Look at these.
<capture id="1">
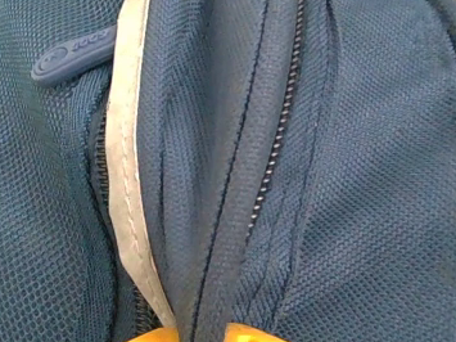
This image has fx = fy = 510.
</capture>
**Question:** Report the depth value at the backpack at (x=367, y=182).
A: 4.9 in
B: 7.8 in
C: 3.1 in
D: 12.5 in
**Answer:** A

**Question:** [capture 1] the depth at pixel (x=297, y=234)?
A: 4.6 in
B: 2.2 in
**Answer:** A

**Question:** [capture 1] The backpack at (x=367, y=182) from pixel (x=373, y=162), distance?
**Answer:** 0.2 in.

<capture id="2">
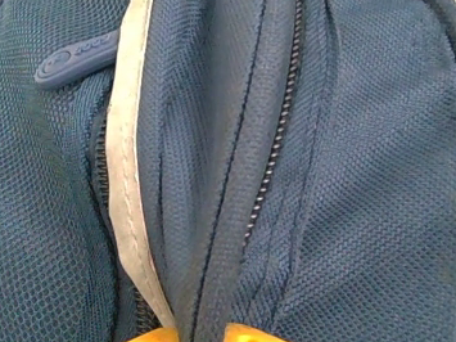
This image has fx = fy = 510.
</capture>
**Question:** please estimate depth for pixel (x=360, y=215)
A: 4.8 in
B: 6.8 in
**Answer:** A

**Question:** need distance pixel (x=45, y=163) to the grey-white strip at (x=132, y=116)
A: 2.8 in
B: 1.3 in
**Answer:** B

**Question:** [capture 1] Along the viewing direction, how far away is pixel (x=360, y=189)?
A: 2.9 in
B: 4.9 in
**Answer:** B

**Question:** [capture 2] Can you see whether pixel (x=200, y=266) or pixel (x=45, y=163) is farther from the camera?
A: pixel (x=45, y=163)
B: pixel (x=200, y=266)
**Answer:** A

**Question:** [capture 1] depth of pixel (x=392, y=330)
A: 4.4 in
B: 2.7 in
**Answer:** A

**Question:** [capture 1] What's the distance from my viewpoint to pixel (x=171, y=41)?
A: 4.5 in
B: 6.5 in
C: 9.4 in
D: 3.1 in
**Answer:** A

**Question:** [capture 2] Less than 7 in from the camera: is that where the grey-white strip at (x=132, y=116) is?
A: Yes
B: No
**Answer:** A

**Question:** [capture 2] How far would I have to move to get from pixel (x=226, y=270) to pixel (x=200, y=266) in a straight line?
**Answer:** 0.2 in.

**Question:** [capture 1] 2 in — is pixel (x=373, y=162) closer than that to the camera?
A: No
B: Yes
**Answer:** A

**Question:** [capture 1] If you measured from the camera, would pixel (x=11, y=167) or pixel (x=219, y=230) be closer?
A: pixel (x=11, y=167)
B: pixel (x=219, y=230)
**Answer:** B

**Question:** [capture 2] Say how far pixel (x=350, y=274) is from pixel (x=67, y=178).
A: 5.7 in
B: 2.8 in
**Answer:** B

